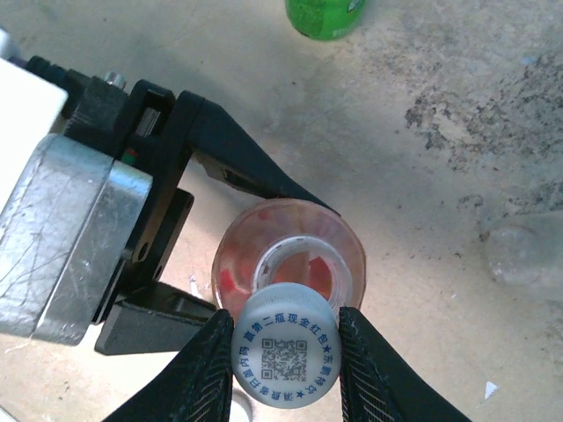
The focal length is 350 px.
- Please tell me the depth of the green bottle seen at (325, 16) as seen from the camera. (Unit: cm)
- The depth is 26.9 cm.
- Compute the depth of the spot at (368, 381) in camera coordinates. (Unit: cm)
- The depth is 6.6 cm.
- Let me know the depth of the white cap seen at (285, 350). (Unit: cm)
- Close to 9.0 cm.
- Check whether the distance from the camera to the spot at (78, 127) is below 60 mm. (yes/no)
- No.
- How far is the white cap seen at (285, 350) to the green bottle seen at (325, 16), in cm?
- Around 26.3 cm.
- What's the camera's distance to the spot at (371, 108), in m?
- Depth: 0.298 m.
